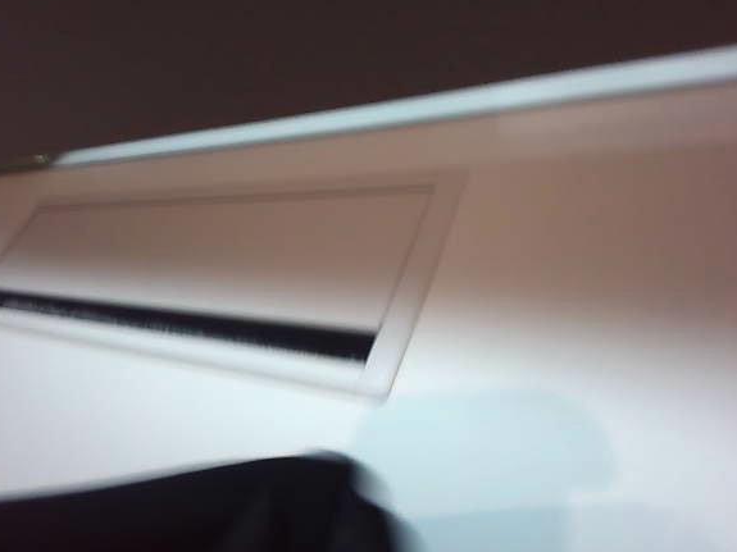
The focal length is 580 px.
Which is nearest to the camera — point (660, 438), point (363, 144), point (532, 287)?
point (660, 438)

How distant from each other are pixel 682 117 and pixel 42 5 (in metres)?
0.33

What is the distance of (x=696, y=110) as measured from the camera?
0.831 feet

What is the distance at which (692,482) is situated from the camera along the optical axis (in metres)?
0.17

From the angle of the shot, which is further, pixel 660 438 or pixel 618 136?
pixel 618 136

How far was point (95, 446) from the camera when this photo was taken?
0.30 meters

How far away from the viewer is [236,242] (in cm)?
34.8

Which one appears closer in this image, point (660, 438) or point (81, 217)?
point (660, 438)

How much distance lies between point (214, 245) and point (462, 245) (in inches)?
6.45

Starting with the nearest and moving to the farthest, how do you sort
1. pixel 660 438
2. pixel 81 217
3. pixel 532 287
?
pixel 660 438, pixel 532 287, pixel 81 217

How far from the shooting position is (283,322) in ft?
0.95

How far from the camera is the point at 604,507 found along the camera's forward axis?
179 mm

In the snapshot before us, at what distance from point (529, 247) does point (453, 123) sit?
4.07 inches

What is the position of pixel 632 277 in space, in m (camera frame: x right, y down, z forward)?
(0.099, 0.001, 0.221)

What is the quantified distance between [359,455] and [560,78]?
0.21 metres

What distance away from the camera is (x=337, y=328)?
272 millimetres

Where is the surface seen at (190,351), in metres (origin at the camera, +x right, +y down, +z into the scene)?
(-0.095, 0.040, 0.308)

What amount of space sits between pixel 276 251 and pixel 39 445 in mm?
166

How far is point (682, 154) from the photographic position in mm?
244

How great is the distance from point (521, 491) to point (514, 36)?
183 mm

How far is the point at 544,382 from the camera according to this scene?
211 millimetres

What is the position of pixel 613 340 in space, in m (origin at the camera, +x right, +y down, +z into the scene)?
(0.088, 0.023, 0.210)
